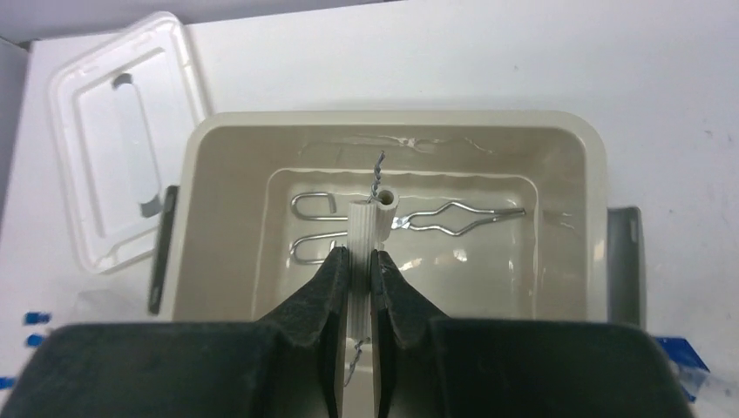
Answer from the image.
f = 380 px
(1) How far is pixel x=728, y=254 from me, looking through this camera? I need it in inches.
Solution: 12.7 inches.
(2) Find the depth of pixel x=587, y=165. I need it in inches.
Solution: 8.9 inches.
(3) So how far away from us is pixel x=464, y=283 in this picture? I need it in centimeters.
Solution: 36.6 centimeters.
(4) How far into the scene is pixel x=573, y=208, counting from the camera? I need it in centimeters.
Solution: 24.3 centimeters.
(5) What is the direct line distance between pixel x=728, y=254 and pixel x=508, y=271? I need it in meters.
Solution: 0.182 meters.
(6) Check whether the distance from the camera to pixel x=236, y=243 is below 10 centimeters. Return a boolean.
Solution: False
